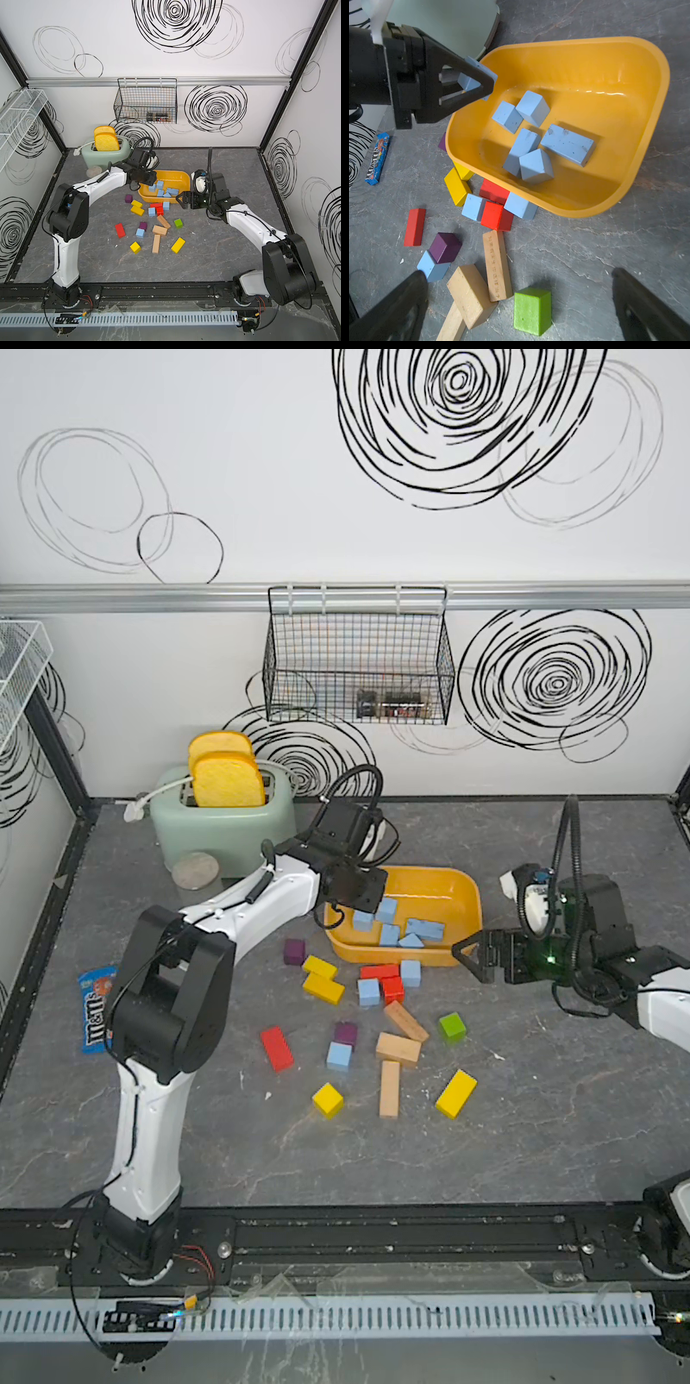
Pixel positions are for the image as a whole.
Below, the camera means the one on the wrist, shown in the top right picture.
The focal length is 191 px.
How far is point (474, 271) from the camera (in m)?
0.257
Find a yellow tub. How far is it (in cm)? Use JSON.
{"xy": [662, 88], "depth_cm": 14.7}
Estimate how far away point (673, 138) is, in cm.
19.0
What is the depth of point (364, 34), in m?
0.146
